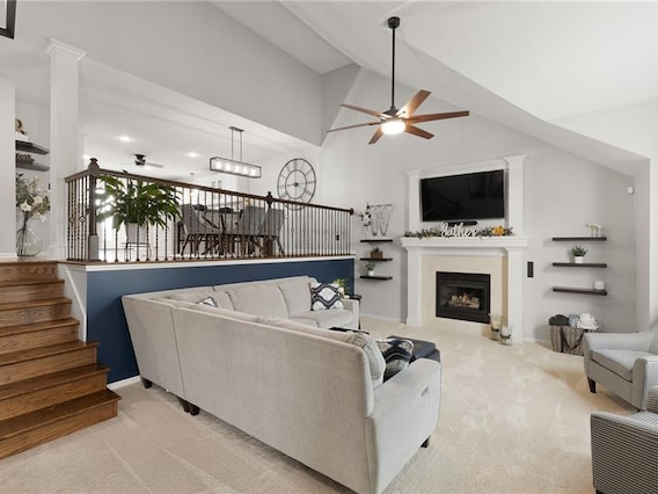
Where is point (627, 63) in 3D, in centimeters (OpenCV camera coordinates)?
(284, -175, 321)

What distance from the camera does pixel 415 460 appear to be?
221cm

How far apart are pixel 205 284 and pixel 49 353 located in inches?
66.1

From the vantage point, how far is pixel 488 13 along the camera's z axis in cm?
302

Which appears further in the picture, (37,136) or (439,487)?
(37,136)

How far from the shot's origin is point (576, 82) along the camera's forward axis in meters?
3.45

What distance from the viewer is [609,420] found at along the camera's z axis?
1770mm

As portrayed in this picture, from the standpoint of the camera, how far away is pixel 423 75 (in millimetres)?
4332

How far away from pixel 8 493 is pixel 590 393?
4553 mm

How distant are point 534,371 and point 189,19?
6.58m

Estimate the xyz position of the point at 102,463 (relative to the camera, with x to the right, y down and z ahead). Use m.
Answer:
(-1.48, 1.41, 2.19)

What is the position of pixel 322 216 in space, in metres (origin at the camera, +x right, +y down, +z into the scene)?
(-0.13, -0.64, 7.00)

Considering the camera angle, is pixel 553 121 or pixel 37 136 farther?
pixel 37 136

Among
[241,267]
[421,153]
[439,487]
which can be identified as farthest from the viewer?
[421,153]

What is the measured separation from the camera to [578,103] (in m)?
3.70

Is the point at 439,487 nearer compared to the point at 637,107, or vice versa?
the point at 439,487

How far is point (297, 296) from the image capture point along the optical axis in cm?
477

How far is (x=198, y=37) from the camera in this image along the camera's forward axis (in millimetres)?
5066

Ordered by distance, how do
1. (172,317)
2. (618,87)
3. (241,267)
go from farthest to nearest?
(241,267) > (618,87) > (172,317)

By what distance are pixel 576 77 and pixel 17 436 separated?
5.60m

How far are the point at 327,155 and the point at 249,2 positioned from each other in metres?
3.07

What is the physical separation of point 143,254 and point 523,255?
25.3ft

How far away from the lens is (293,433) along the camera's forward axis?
6.57 feet
